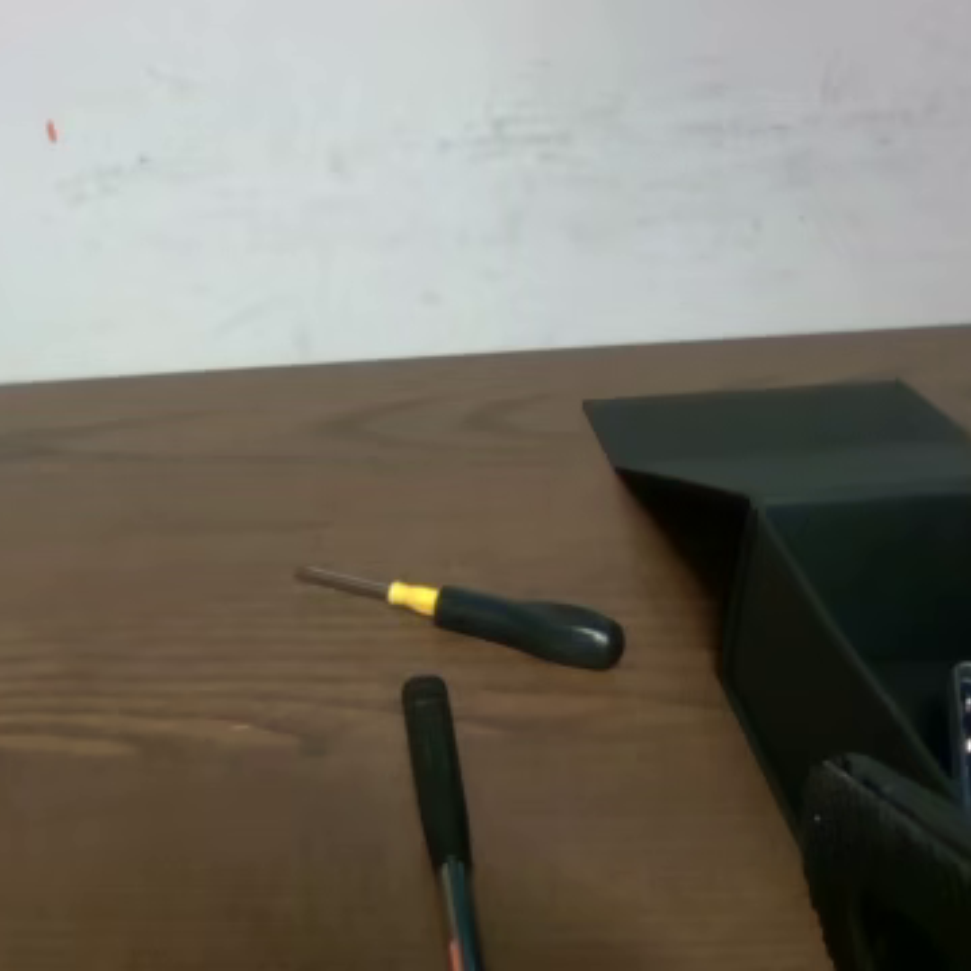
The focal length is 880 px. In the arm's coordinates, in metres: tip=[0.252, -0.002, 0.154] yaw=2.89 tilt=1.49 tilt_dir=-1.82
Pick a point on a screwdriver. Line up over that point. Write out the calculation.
Screwdriver: pixel (559, 632)
Spot straight below the gripper: below the image
Gap right in the image ≈ 0.059 m
Gap up in the image ≈ 0.203 m
Image right, in the arm's axes = (cos(yaw), sin(yaw)) = (cos(2.89), sin(2.89)) = (-0.969, 0.249)
Image up, in the arm's axes = (-sin(yaw), cos(yaw)) = (-0.249, -0.969)
Move = gap right × image right + gap up × image up = 0.059 × (-0.969, 0.249) + 0.203 × (-0.249, -0.969) = (-0.108, -0.182) m
Target = tip + move = (0.252, -0.002) + (-0.108, -0.182) = (0.144, -0.184) m
Length of the move = √((-0.108)² + (-0.182)²) = 0.212 m
Lined up to begin with (within 0.02 m)? 0.212 ≥ 0.02, so no
